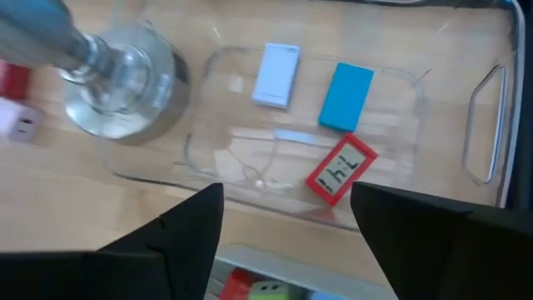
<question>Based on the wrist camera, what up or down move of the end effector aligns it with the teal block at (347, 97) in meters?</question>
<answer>Up 0.013 m.</answer>
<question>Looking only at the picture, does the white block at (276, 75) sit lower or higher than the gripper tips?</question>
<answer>Higher.</answer>
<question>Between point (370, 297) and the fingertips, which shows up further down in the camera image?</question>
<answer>Point (370, 297).</answer>
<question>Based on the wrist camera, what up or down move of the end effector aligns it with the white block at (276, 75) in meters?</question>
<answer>Up 0.031 m.</answer>
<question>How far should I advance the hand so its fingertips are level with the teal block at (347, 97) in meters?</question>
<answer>0.158 m.</answer>
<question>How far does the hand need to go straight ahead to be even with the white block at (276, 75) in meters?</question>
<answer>0.180 m.</answer>
